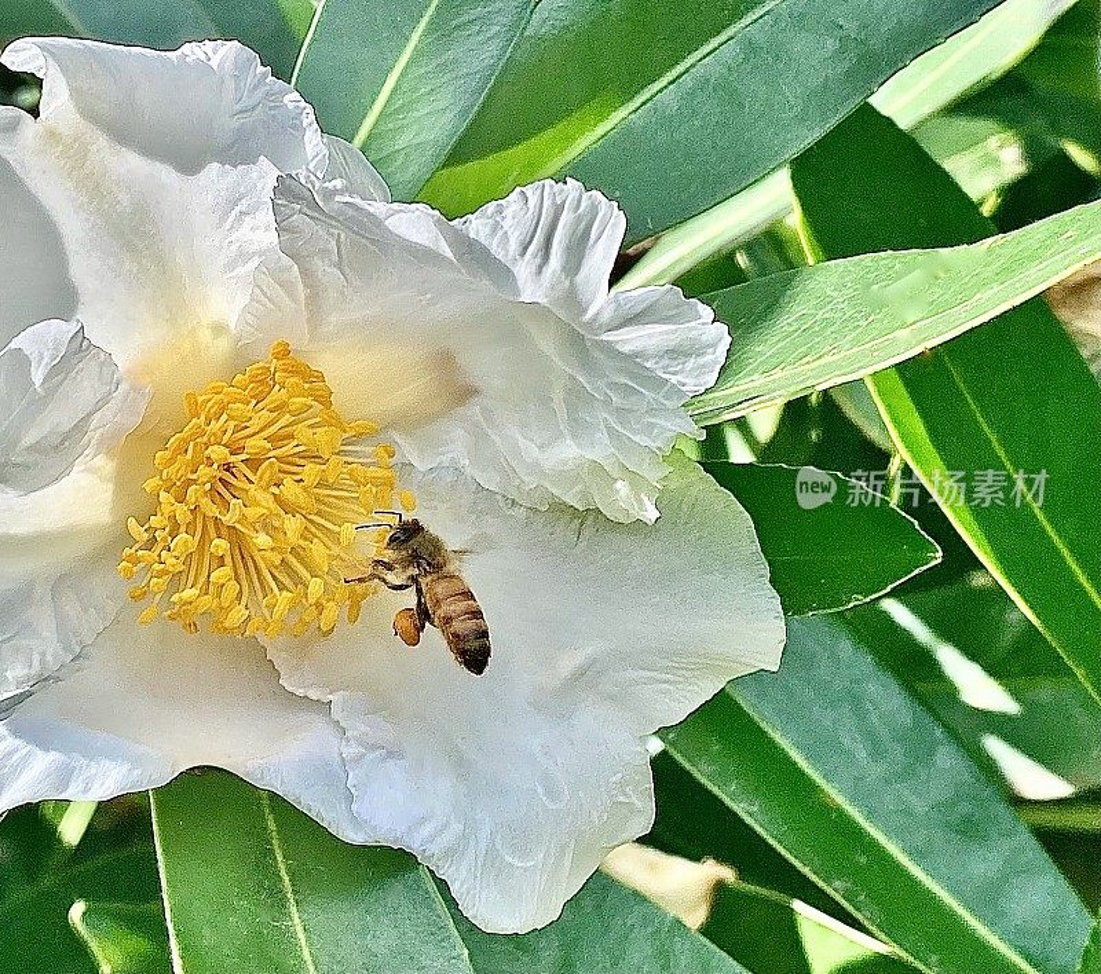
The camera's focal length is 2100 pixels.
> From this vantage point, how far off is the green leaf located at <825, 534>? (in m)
about 0.175 m
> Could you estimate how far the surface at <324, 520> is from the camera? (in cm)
about 16.6 cm
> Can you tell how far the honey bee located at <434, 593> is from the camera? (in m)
about 0.157 m
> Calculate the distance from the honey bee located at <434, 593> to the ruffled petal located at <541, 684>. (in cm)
about 1.1 cm
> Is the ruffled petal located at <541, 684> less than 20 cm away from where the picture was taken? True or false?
true
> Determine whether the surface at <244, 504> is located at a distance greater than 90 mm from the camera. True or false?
true
